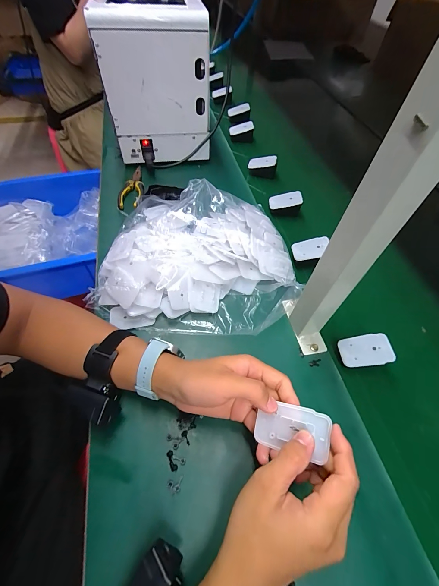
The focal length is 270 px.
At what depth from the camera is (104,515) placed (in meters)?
0.292

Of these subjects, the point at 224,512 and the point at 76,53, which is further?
the point at 76,53

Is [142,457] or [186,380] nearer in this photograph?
[186,380]

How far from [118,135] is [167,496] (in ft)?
2.233

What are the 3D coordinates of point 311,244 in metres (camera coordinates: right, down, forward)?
(0.174, -0.091, 0.501)

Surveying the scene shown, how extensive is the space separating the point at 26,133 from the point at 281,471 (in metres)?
2.717

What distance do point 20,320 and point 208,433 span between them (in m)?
0.274

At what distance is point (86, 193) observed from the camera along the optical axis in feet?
2.534

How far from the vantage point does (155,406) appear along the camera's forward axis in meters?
0.351

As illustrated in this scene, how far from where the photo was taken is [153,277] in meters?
0.415

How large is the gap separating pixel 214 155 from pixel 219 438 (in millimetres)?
661

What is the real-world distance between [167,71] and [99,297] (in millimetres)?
463

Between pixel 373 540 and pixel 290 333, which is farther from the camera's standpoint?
pixel 290 333

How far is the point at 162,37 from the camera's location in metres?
0.480

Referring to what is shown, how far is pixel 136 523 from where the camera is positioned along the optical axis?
29.0 centimetres

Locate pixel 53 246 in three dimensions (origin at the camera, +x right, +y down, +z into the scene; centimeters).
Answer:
(-45.9, -12.8, 73.5)

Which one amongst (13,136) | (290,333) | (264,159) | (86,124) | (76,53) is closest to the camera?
(290,333)

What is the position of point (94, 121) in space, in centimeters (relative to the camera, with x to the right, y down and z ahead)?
(-55.1, -75.5, 117.3)

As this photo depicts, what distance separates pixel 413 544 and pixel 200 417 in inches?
10.35

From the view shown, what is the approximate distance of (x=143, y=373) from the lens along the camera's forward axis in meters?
0.305

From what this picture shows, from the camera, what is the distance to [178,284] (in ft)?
1.278

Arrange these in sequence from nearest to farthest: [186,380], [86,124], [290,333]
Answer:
1. [186,380]
2. [290,333]
3. [86,124]

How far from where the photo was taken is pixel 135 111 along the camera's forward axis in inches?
22.54
